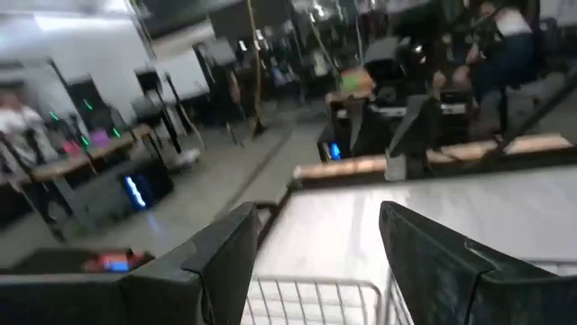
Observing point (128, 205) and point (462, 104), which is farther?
point (128, 205)

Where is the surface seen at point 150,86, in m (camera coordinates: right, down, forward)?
(-1.951, -1.092, 4.006)

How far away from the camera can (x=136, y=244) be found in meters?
2.777

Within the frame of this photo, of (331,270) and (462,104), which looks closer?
(462,104)

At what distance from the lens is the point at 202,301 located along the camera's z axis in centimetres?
5.7

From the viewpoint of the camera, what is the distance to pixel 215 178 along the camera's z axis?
3820mm

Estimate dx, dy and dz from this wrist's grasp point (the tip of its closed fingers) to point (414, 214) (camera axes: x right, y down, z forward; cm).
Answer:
(2.9, -0.3, -1.7)

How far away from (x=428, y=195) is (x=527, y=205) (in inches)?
7.36

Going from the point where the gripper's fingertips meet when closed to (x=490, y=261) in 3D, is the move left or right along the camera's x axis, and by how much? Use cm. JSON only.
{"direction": "right", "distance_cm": 3.3}

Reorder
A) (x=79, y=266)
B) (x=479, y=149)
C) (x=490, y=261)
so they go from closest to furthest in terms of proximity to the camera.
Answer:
(x=490, y=261), (x=479, y=149), (x=79, y=266)

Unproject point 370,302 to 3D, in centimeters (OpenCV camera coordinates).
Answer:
(12.9, 22.3, 47.2)

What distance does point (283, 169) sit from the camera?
3464 millimetres

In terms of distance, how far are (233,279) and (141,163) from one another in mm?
3883

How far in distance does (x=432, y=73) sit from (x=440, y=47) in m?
0.042

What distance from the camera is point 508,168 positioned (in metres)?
0.689

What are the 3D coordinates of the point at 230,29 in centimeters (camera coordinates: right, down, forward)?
(-95.3, -212.0, 453.2)

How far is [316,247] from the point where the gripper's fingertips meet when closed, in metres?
0.553

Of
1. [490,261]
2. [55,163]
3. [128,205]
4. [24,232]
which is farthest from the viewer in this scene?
[24,232]

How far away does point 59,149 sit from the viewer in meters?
3.266

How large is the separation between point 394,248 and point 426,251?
0.062ft

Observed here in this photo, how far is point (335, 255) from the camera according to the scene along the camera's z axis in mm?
599

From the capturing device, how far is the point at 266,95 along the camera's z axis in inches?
191.74

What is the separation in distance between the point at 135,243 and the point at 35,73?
2.594m

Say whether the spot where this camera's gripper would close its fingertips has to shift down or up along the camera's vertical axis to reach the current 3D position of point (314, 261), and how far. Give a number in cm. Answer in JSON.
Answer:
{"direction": "down", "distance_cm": 17.8}

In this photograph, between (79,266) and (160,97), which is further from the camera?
(160,97)

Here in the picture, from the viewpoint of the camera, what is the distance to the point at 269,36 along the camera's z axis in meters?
4.431

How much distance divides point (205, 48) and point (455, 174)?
4.825m
